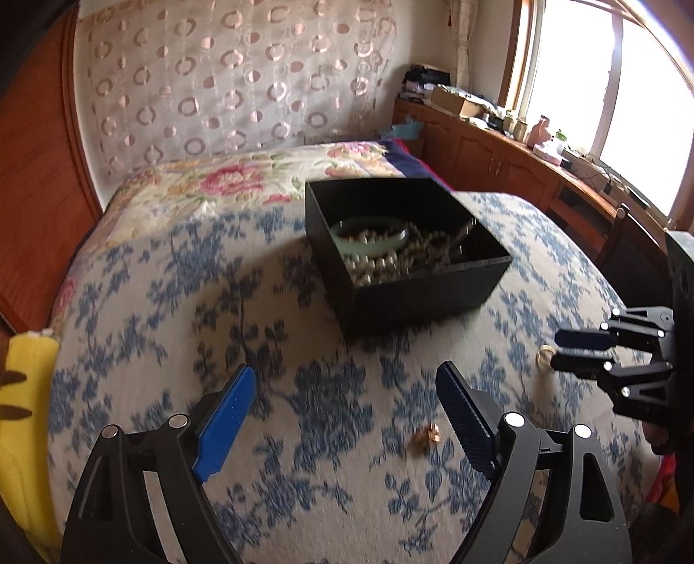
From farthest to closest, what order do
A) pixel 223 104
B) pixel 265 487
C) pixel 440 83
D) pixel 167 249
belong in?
pixel 440 83, pixel 223 104, pixel 167 249, pixel 265 487

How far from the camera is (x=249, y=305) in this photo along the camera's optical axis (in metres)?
0.191

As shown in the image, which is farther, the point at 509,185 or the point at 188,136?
the point at 188,136

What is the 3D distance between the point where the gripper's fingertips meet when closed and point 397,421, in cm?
5.2

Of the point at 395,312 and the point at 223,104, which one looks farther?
the point at 223,104

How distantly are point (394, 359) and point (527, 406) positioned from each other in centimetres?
11.0

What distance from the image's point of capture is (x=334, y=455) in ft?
0.422

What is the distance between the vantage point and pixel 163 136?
129.5cm

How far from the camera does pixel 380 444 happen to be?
13.5 cm

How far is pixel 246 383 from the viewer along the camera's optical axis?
10.1cm

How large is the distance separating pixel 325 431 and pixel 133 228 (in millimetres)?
899

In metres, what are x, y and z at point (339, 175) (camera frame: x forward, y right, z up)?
(1.001, -0.030, 0.484)

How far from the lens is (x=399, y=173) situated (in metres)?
1.083

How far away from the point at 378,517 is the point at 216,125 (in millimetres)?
2088

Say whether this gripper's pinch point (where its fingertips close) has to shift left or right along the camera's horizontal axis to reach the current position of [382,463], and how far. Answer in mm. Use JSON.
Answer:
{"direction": "right", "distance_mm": 20}

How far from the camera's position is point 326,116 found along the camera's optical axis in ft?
5.567

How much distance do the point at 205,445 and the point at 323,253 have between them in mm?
151

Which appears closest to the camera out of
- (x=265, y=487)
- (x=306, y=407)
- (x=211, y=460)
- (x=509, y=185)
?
(x=211, y=460)

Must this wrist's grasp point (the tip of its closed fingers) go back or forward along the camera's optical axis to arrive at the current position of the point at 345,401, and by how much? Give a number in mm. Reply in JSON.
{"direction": "forward", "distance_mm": 20}

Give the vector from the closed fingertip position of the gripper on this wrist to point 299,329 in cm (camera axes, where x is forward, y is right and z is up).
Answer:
(5.1, -3.2, 1.1)

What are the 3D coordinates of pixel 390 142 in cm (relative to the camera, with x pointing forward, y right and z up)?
(130.6, 24.5, 85.7)

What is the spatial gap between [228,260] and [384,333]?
5.85 inches

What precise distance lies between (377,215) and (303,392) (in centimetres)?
17.5

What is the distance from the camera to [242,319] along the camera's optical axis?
18.2 centimetres

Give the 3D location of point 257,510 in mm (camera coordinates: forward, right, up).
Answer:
(101, -47, -115)

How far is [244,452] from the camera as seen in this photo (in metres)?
0.123

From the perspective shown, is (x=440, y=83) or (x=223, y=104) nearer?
(x=223, y=104)
